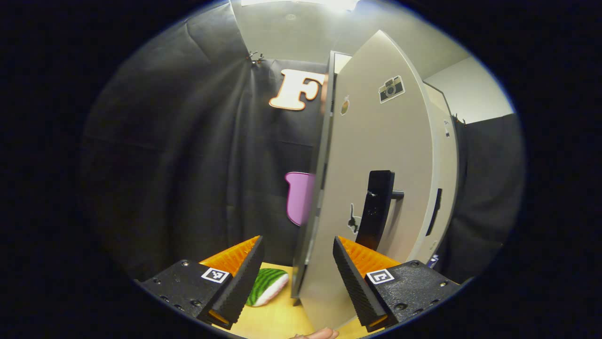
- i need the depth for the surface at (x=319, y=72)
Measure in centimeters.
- 69.6 cm
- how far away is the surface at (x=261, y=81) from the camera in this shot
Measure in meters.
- 0.689 m
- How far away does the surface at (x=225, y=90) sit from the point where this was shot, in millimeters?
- 526 mm
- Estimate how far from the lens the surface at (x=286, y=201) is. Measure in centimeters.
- 71.3 cm
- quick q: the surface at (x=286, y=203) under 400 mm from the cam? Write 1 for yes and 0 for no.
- 0
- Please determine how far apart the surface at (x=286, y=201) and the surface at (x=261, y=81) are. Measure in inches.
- 29.9 in
